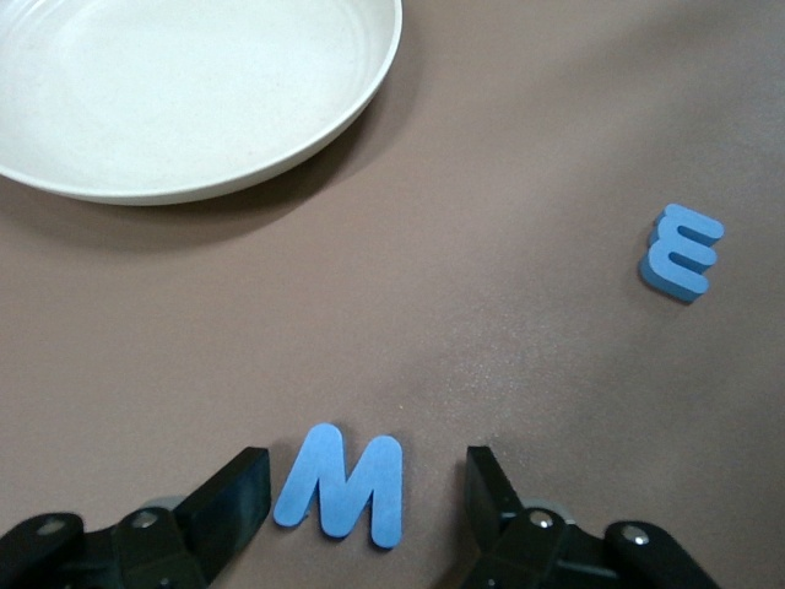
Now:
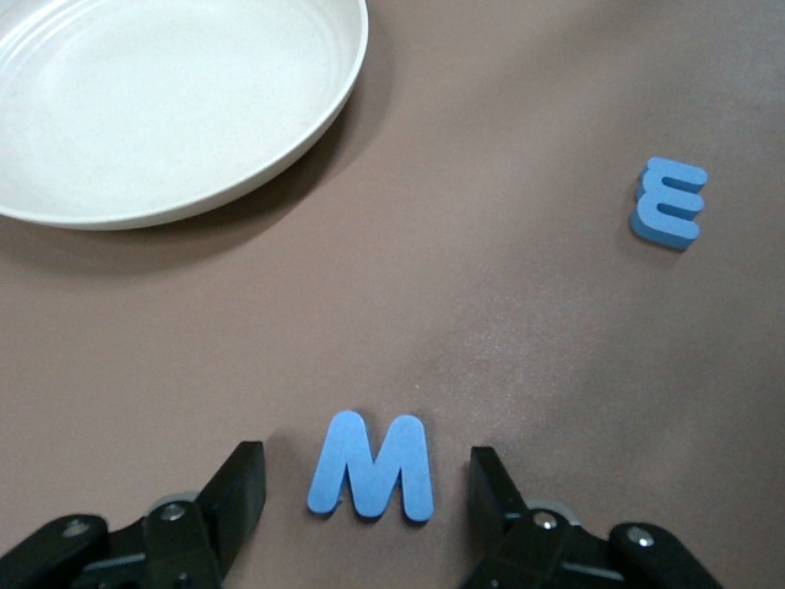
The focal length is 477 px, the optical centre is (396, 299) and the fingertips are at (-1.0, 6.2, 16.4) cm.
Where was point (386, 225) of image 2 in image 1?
[393, 235]
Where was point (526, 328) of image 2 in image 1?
[520, 361]
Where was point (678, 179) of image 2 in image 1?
[694, 230]
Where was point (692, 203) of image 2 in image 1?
[704, 256]
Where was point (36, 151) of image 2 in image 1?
[44, 110]
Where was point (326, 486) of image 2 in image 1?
[294, 499]
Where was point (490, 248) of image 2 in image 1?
[493, 274]
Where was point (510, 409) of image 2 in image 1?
[493, 442]
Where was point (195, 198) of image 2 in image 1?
[201, 183]
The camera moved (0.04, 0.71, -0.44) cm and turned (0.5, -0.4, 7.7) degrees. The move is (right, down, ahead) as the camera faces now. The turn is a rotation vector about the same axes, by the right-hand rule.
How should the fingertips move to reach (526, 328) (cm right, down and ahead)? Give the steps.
Match in image 1: (520, 361)
Lens distortion: small
Corrected for the turn = (520, 361) rotated by (-0.5, 0.4, -7.7) degrees = (531, 348)
Shift in y = 348 - 328 = 20 px
Pixels from centre = 348 - 299 = 49 px
Depth = (focal length * move down - pixels from centre * move ahead) / shift = (477 * 0.71 - 49 * (-0.44)) / 20 = (338.67 - (-21.56)) / 20 = 360.23 / 20 = 18.0 cm
Right of the camera = (x - centre x) * depth / focal length = (526 - 396) * 18.0 / 477 = 4.9 cm
Down from the camera = (y - centre y) * depth / focal length = (328 - 299) * 18.0 / 477 = 1.1 cm
From the fingertips = (right, down, depth) - fingertips = (4.9, 1.1, 18.0) - (-1.0, 6.2, 16.4) = (5.9, -5.1, 1.6) cm
Would closing now pinch that exact spot? no
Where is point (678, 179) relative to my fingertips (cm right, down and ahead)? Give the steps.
Match in image 1: (694, 230)
Lens distortion: small
Corrected for the turn = (694, 230) rotated by (-0.5, 0.4, -7.7) degrees = (686, 194)
Shift in y = 194 - 179 = 15 px
Pixels from centre = 194 - 299 = -105 px
Depth = (focal length * move down - pixels from centre * move ahead) / shift = (477 * 0.71 - (-105) * (-0.44)) / 15 = (338.67 - 46.2) / 15 = 292.47 / 15 = 19.5 cm
Right of the camera ≈ 11.7 cm
Down from the camera ≈ -5.0 cm
From the fingertips = (right, down, depth) - fingertips = (11.7, -5.0, 19.5) - (-1.0, 6.2, 16.4) = (12.7, -11.2, 3.1) cm
Would closing now pinch that exact spot? no
